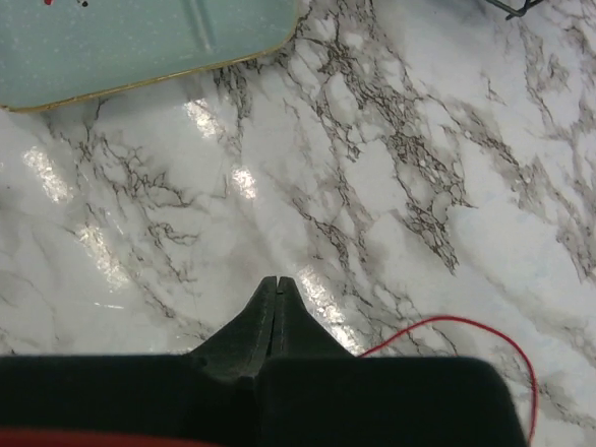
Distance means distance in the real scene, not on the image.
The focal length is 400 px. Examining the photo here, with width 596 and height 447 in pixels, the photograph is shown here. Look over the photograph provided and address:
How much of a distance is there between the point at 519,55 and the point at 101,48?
330mm

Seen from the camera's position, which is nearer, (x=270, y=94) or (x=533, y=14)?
(x=270, y=94)

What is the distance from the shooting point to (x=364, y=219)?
315 mm

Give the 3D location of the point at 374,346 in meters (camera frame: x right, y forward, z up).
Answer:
(0.061, 0.316, -0.098)

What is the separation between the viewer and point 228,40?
11.22 inches

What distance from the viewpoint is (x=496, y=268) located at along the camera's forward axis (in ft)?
1.092

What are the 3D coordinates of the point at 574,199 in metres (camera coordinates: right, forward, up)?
(0.239, 0.344, 0.021)

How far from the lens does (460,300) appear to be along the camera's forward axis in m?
0.328

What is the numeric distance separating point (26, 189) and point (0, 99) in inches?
2.42

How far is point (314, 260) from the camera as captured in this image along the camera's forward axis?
30.8 centimetres

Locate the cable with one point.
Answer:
(451, 318)

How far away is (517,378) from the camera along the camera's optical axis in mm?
336

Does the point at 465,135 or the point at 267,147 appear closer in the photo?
the point at 267,147

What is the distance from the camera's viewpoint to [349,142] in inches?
12.31

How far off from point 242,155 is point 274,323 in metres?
0.220

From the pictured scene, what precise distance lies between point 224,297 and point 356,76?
199mm

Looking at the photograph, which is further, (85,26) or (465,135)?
(465,135)

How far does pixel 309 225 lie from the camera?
30.8cm
